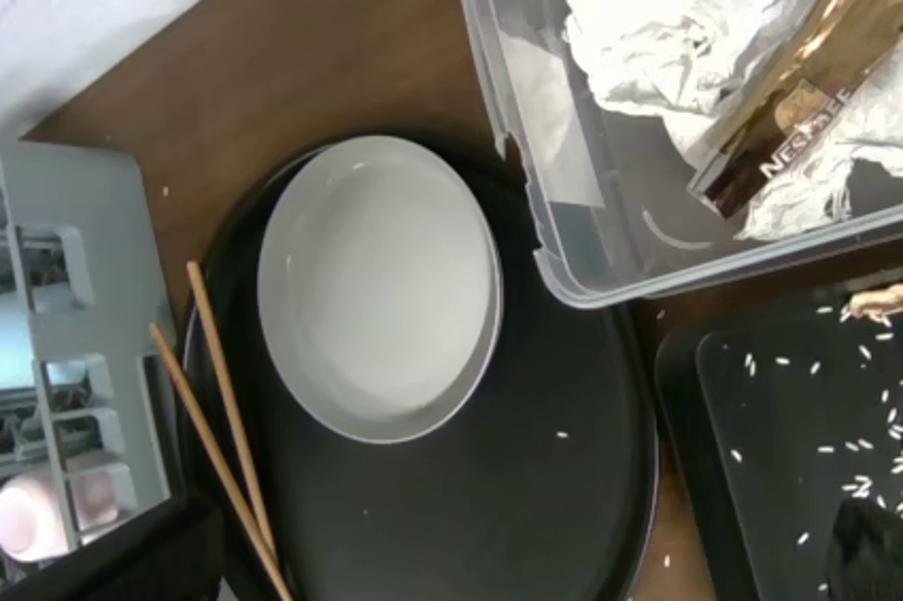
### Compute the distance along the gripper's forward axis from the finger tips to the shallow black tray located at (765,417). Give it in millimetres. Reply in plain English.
Moving straight along its axis, the tool tip reaches the level of the shallow black tray located at (765,417) after 205 mm.

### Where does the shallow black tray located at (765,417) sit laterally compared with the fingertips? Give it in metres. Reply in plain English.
To line the gripper up with the shallow black tray located at (765,417), it needs to move 0.117 m to the right.

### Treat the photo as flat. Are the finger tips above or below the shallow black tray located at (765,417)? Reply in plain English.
In the photo, the finger tips are below the shallow black tray located at (765,417).

